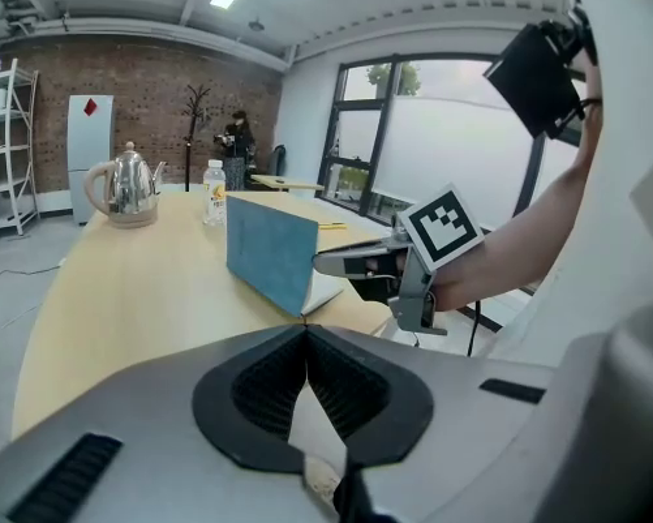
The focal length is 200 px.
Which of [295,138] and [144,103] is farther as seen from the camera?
[295,138]

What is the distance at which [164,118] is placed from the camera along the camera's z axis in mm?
1741

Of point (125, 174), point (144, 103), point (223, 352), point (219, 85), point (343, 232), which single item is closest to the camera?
point (223, 352)

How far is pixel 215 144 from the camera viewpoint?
8.040 feet

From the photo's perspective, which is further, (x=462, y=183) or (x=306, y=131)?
(x=306, y=131)

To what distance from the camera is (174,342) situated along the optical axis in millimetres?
211

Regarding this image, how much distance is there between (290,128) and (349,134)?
1162mm

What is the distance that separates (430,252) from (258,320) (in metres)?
0.250

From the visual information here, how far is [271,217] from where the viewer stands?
0.887 feet

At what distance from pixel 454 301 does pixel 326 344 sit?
188 mm

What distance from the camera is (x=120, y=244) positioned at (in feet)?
1.045

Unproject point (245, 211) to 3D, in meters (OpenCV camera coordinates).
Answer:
(-0.132, -0.080, 0.298)

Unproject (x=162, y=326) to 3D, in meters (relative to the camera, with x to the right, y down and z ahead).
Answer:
(-0.226, 0.101, 0.221)

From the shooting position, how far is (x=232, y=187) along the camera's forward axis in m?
2.337

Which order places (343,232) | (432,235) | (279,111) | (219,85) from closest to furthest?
(432,235) → (343,232) → (219,85) → (279,111)

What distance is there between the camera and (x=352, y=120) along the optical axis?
8.103 ft

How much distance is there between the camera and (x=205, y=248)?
41.7cm

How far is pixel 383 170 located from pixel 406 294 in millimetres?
2551

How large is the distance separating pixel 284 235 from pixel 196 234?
35.4 centimetres

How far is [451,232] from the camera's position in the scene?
6.76 inches

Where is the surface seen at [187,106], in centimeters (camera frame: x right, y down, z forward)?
(-198.6, -220.7, 186.8)

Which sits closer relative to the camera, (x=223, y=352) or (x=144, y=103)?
(x=223, y=352)

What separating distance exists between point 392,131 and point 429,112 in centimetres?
50.1
